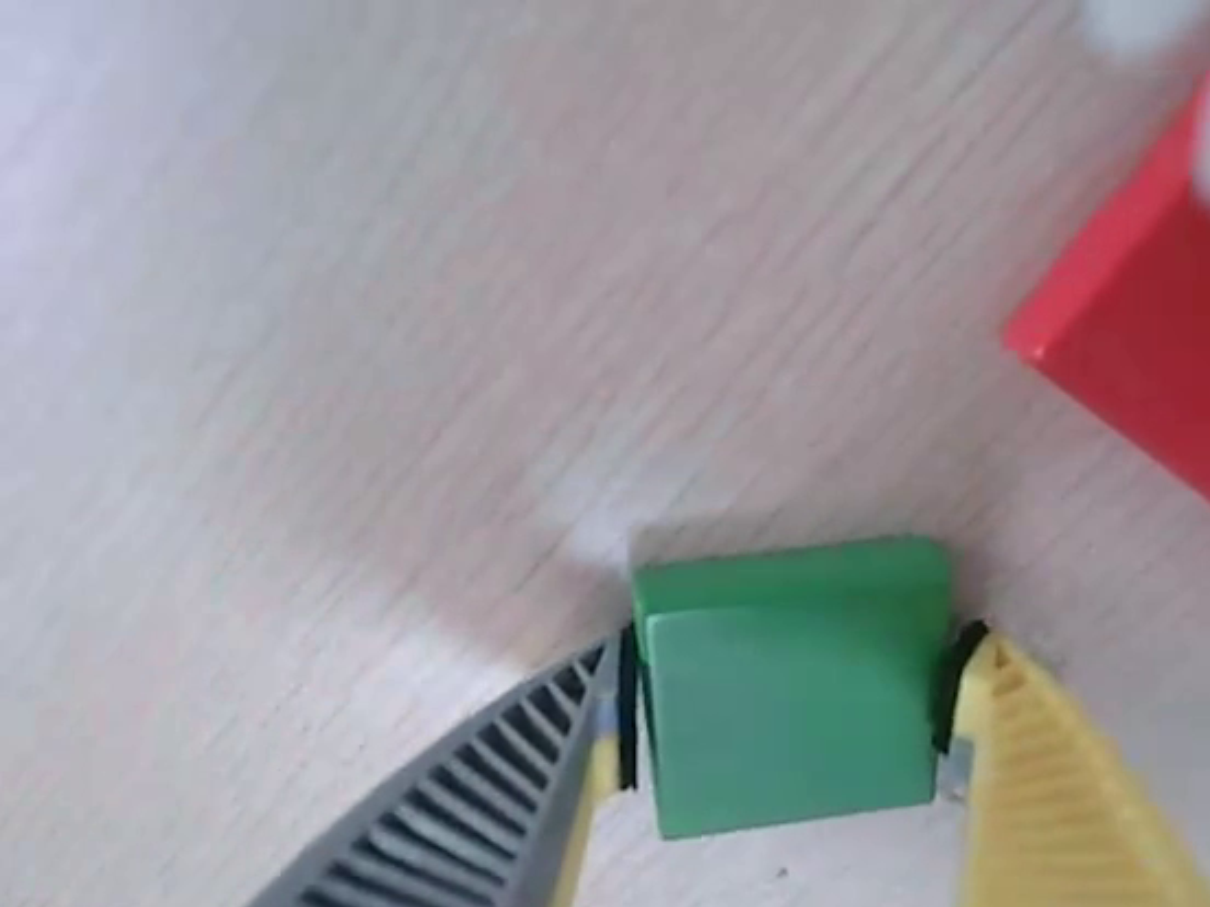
Query: Is a right pan the correct fix for the green square being off-centre? Return JSON.
Result: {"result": "yes"}
Query: Seen through the front of a slide of this image, which side holds the green square, right or left? Return JSON.
Result: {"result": "right"}
